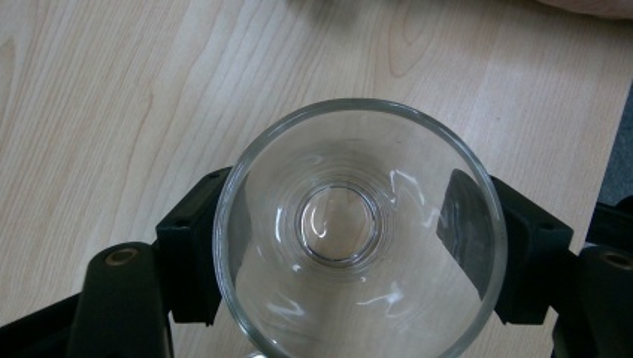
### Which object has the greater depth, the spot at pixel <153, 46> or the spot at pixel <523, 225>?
The spot at pixel <153, 46>

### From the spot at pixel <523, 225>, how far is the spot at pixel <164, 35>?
About 20.6 cm

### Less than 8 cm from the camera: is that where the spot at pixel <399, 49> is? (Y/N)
N

